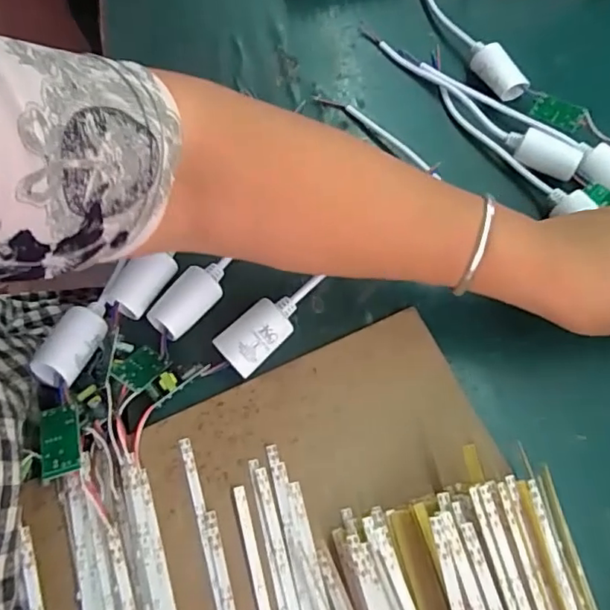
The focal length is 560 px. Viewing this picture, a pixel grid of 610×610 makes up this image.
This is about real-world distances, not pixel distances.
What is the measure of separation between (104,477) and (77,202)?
6.89 inches

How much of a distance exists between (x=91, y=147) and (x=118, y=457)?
187mm

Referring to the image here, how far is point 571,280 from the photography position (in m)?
0.310

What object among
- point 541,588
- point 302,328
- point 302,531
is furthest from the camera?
point 302,328

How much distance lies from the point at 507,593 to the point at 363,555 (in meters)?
0.069

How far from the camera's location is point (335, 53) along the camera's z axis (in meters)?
0.450

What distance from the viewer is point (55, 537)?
31.1 cm

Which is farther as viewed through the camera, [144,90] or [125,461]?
[125,461]

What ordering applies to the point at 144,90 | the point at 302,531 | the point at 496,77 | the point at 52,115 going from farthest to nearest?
1. the point at 496,77
2. the point at 302,531
3. the point at 144,90
4. the point at 52,115

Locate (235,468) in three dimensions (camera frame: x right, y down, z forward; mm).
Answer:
(-41, 93, 331)

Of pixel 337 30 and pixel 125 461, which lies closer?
pixel 125 461

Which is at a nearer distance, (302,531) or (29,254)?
(29,254)

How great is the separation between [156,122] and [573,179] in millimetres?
319

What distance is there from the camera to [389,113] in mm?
436

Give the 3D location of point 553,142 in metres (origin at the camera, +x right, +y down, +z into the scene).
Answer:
(0.181, -0.120, 0.403)

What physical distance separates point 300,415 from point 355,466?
4.3cm

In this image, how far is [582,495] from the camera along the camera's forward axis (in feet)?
1.140

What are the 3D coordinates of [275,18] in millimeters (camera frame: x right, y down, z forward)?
(-25, -242, 446)

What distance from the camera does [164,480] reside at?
0.326m

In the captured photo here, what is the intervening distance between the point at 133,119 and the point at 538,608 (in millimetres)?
289

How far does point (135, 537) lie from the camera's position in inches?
12.15

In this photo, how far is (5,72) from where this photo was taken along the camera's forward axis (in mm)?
187

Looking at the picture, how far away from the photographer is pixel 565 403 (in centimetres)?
36.7
